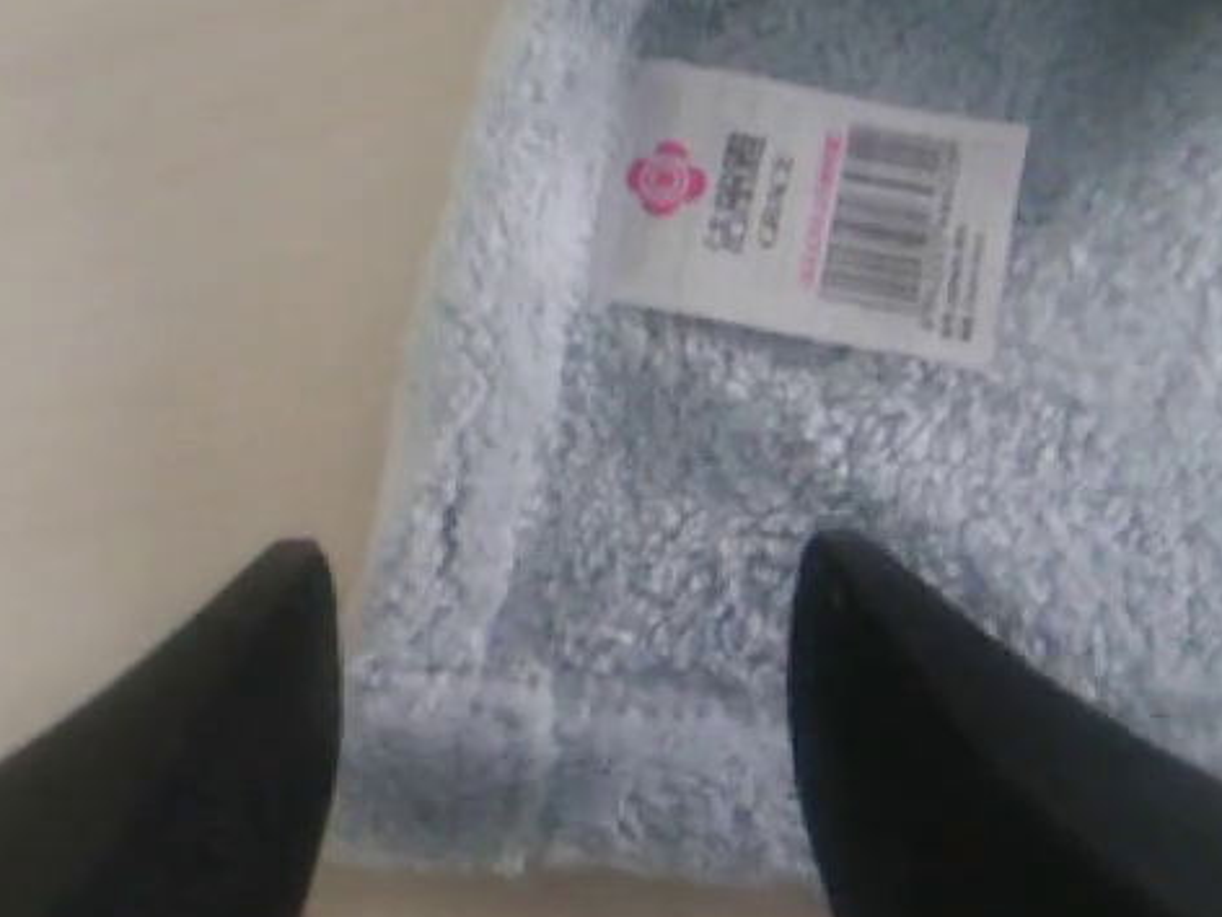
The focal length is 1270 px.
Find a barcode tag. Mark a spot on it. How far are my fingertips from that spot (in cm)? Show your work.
Where the fingertips would meet: at (582, 688), depth ≈ 12.0 cm
Barcode tag: at (767, 205), depth ≈ 14.9 cm
Forward = object depth − fingertip depth = 14.9 − 12.0 = 2.9 cm
Right of the fingertips ≈ 2.2 cm
Down from the fingertips ≈ -4.9 cm
Total distance = √(forward² + right² + down²) = √(2.9² + 2.2² + (-4.9)²) = 6.1 cm
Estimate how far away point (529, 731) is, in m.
0.136
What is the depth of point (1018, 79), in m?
0.156
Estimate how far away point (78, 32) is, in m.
0.149
